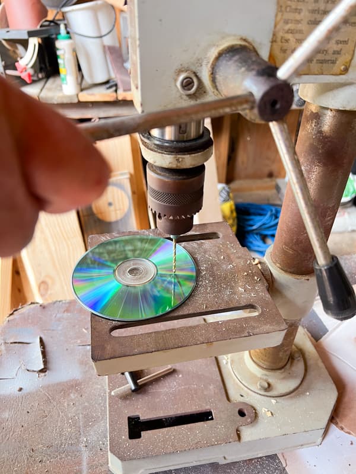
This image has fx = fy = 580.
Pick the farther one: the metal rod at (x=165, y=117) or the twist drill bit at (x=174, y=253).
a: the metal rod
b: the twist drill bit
b
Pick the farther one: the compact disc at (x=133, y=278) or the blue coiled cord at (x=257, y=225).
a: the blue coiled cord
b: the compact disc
a
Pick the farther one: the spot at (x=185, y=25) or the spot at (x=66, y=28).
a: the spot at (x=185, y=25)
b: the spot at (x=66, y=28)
b
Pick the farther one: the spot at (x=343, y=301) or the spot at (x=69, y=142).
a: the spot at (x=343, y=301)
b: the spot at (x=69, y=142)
a
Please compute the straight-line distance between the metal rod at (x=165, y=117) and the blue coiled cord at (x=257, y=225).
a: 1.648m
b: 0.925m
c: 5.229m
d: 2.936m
b
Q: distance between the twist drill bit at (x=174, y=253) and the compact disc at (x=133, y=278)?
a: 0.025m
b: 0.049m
b
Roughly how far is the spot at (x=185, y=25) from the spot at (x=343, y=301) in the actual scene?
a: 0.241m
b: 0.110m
a
